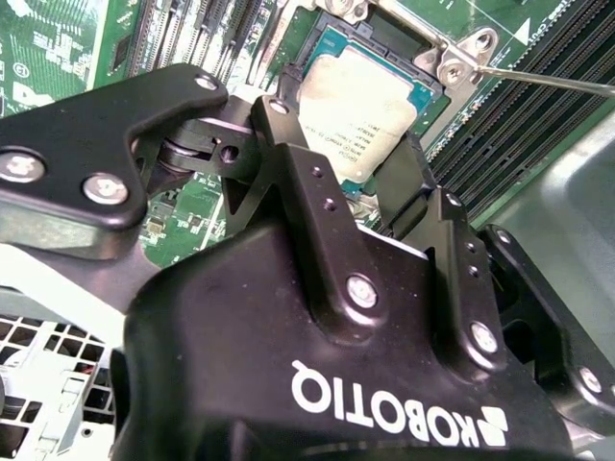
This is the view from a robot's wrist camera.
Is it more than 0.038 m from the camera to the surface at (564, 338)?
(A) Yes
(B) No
(A) Yes
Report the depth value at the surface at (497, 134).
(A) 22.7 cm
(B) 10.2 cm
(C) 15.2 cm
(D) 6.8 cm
(C) 15.2 cm
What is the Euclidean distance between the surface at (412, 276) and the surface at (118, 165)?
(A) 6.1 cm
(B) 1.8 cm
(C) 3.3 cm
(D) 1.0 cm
(A) 6.1 cm
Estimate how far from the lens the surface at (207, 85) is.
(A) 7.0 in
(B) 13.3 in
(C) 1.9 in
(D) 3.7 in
(D) 3.7 in
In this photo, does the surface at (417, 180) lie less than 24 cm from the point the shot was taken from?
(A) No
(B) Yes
(B) Yes
